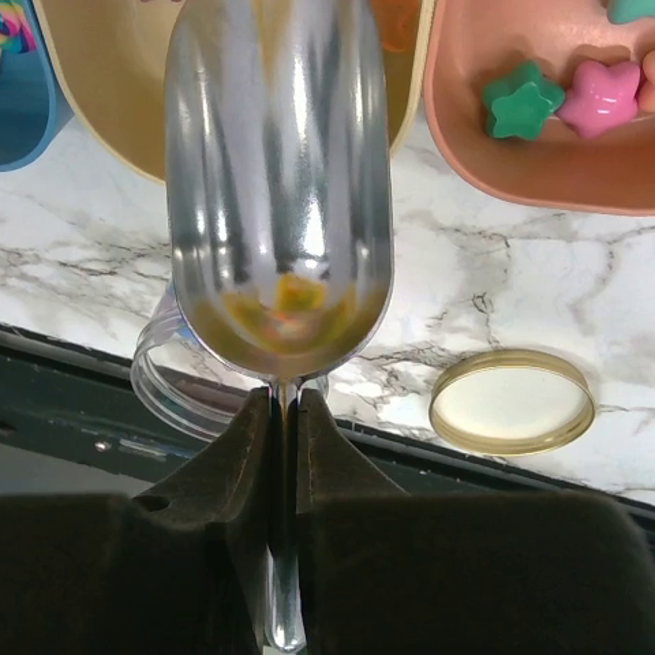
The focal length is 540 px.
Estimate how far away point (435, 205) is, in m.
0.21
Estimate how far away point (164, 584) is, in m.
0.03
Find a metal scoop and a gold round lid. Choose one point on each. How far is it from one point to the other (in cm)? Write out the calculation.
Metal scoop: pixel (281, 214), depth: about 12.9 cm
Gold round lid: pixel (508, 403), depth: about 29.6 cm
Offset in the image plane: about 13.5 cm
Depth offset = 29.6 - 12.9 = 16.7 cm
Straight-line distance = sqrt(offset in the image plane^2 + depth offset^2) = sqrt(13.5^2 + 16.7^2) = 21.5 cm
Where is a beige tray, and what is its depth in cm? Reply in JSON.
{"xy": [108, 47], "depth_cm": 16.6}
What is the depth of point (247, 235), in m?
0.13
